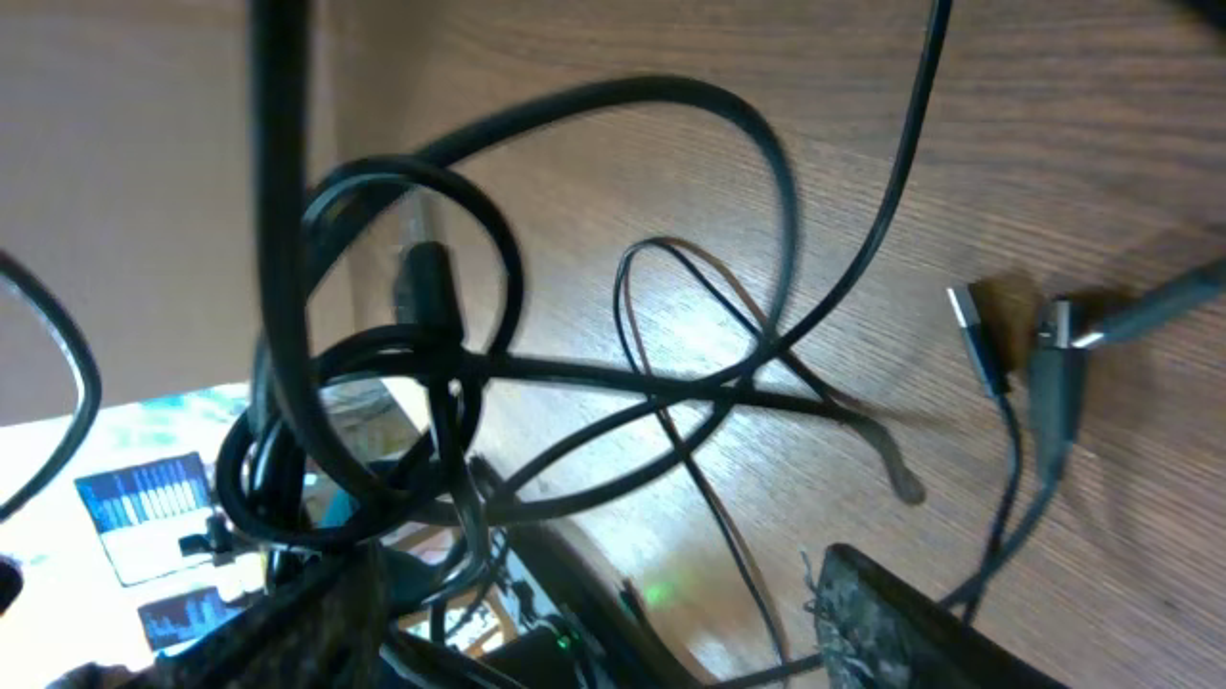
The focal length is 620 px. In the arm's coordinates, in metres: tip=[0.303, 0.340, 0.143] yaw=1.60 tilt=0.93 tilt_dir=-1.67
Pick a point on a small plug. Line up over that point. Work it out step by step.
Small plug: at (985, 362)
Going straight down, the gripper lands at: (1024, 363)
Offset right in the picture ≈ -0.009 m
Offset up in the picture ≈ -0.002 m
Picture right, in the arm's axes = (cos(yaw), sin(yaw)) = (cos(1.60), sin(1.60)) = (-0.029, 1.000)
Picture up, in the arm's axes = (-sin(yaw), cos(yaw)) = (-1.000, -0.029)
Move = offset right * picture right + offset up * picture up = -0.009 * (-0.029, 1.000) + (-0.002) * (-1.000, -0.029) = (0.002, -0.009) m
New position = tip + move = (0.303, 0.340) + (0.002, -0.009) = (0.305, 0.331) m
Length of the move = sqrt(0.002^2 + (-0.009)^2) = 0.009 m
Lined up before moving (within 0.02 m)? 0.009 < 0.02, so yes
